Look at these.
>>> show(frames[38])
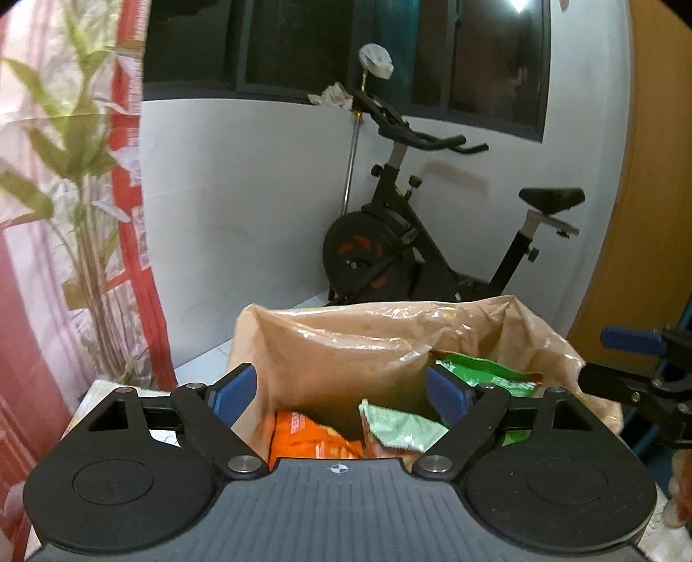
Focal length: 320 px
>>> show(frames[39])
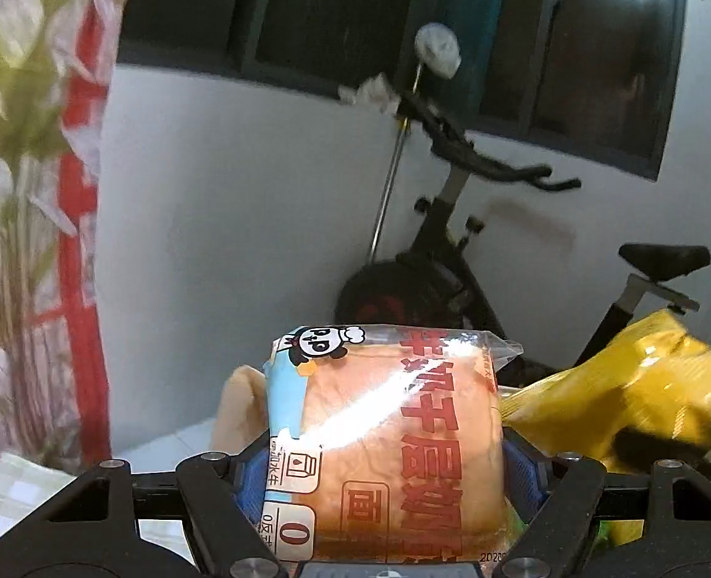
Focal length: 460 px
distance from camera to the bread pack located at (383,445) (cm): 12.9
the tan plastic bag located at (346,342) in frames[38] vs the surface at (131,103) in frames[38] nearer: tan plastic bag located at (346,342) in frames[38]
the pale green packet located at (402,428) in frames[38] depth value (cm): 27.0
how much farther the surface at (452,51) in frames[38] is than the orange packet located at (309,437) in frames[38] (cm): 86.8
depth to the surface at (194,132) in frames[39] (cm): 102.4
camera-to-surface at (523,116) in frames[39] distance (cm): 146.7
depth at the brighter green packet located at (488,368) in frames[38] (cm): 28.8
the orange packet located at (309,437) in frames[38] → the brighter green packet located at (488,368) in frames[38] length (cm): 19.0
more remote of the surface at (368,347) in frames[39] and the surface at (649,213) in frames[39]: surface at (649,213) in frames[39]
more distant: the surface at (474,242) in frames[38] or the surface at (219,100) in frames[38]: surface at (474,242) in frames[38]
